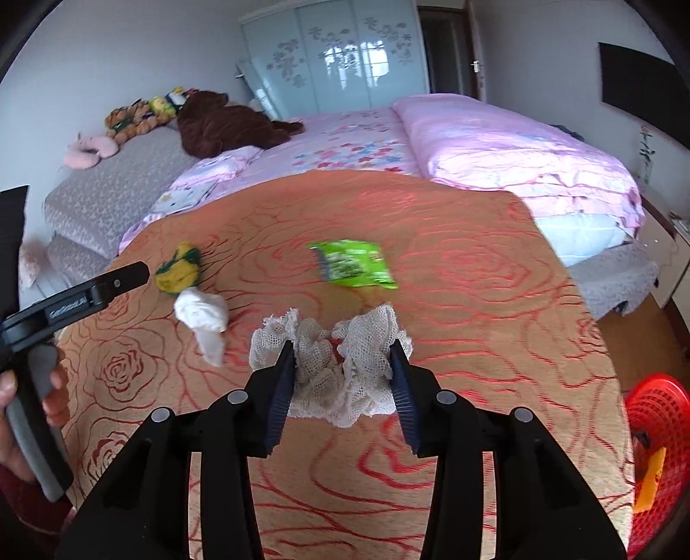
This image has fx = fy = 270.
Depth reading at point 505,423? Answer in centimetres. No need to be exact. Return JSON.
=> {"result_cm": 6}
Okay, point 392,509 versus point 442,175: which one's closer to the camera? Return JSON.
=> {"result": "point 392,509"}
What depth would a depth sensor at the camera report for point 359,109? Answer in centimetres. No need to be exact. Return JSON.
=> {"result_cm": 294}
